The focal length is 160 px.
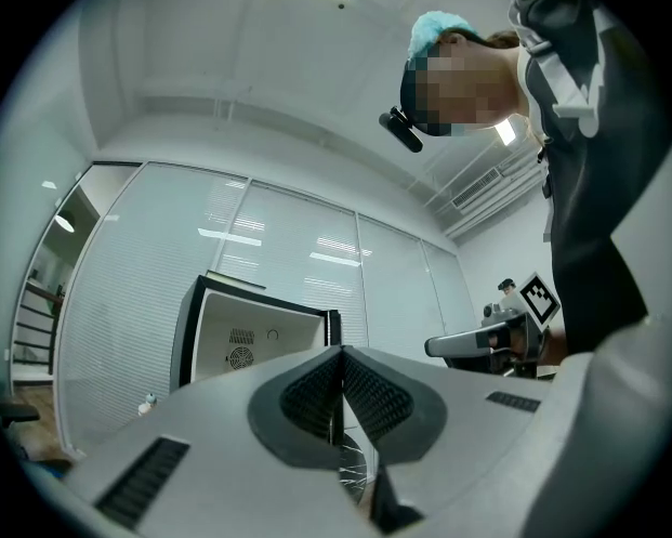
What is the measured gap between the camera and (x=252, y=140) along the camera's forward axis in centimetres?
144.2

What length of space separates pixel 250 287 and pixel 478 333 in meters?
0.46

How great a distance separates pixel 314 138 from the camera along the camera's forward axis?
5.949 ft

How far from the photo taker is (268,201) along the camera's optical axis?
1.28m

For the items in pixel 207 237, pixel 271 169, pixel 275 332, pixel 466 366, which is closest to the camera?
pixel 466 366

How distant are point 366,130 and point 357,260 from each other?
171.7cm

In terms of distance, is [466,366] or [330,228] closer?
[466,366]

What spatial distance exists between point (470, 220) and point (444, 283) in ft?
4.16

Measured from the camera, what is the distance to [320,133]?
1.77 metres

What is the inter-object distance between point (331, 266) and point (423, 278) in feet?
3.90

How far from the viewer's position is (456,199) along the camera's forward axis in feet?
7.18

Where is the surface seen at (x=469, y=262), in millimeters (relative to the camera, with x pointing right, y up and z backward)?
(2394, 116, -2463)

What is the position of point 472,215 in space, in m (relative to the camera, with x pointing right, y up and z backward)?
(2.181, 0.852, -2.099)

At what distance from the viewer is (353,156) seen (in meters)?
2.05

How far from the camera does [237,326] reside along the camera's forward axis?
504 millimetres

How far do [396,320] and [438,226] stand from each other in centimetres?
222.3

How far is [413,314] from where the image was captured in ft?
4.88

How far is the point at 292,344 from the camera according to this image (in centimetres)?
59.4

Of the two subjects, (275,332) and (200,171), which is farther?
(200,171)

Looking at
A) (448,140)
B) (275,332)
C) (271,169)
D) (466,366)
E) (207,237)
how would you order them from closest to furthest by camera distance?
(466,366)
(275,332)
(207,237)
(271,169)
(448,140)

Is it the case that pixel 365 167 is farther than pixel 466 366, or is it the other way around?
pixel 365 167

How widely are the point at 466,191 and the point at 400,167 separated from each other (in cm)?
112.1

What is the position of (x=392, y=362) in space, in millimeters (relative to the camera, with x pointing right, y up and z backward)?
(31, -52, -82)
